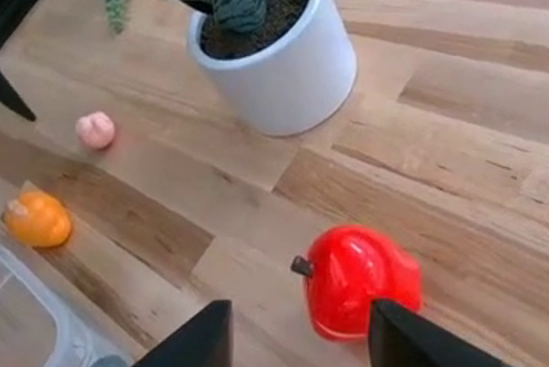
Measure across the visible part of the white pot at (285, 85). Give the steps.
Real size ≈ 8.6 cm
Edges: (224, 93), (334, 8)
Apparent size = sqrt((334 - 224)^2 + (93 - 8)^2) = 139 px
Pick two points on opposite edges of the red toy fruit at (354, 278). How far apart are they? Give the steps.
Real size ≈ 5.5 cm
Edges: (307, 303), (405, 253)
Apparent size = sqrt((405 - 307)^2 + (303 - 253)^2) = 110 px
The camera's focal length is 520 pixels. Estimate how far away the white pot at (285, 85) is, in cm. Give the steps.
Distance from the camera = focal length * real size / apparent size = 520 * 8.6 / 139 = 32.2 cm
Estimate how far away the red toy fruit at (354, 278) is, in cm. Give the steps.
Distance from the camera = focal length * real size / apparent size = 520 * 5.5 / 110 = 26.0 cm
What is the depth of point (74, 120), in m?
0.499
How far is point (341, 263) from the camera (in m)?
0.248
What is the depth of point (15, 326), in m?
0.412
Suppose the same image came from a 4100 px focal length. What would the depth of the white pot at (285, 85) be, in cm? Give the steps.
Distance from the camera = focal length * real size / apparent size = 4100 * 8.6 / 139 = 253.7 cm
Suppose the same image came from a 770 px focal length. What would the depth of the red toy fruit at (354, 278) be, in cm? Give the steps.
Distance from the camera = focal length * real size / apparent size = 770 * 5.5 / 110 = 38.5 cm
